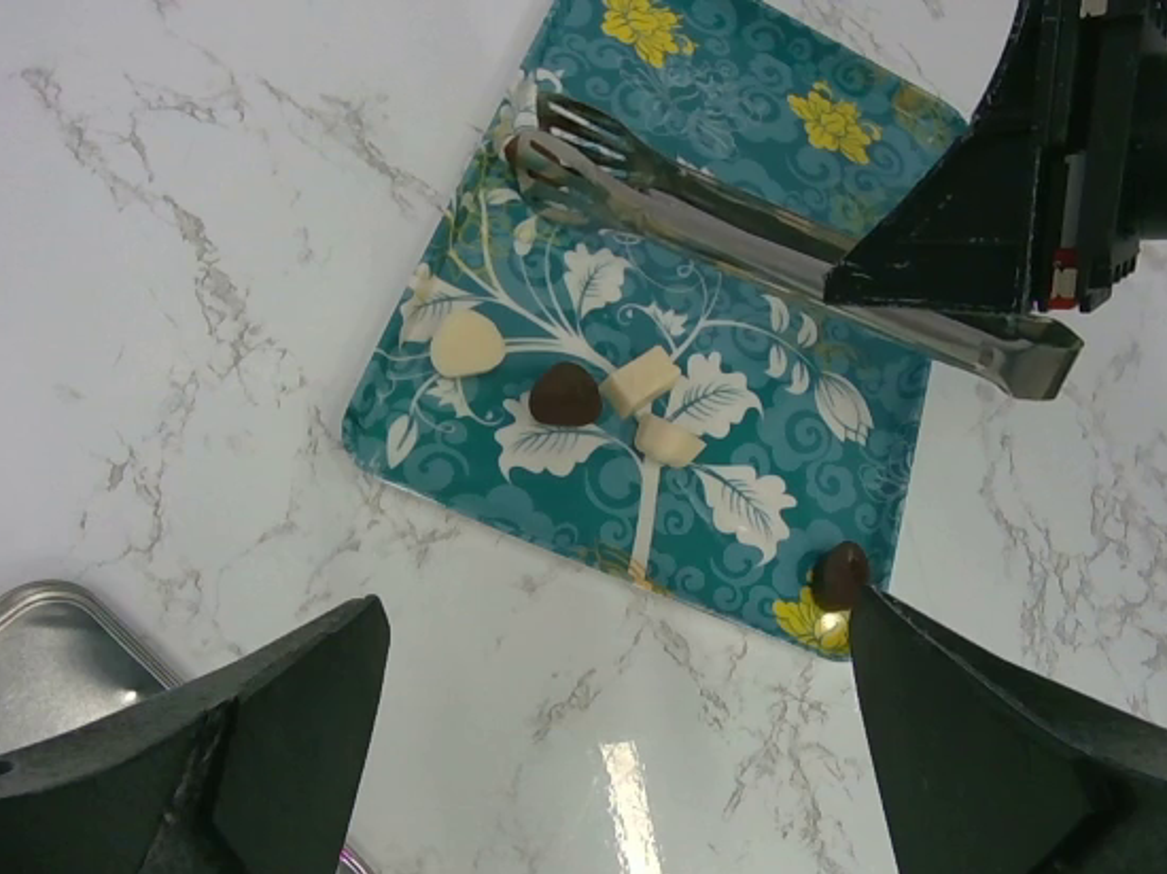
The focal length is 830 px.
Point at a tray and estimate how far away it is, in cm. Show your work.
Position in the image: (803, 401)
Endpoints: (460, 193), (924, 392)
Apparent size = √((924 − 460)² + (392 − 193)²) = 505 px
Physical size ≈ 26.7 cm
Depth = focal length × physical size ÷ apparent size = 830 × 26.7 ÷ 505 = 43.9 cm
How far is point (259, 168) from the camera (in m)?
0.391
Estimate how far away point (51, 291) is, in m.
0.346
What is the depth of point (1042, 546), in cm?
46.3
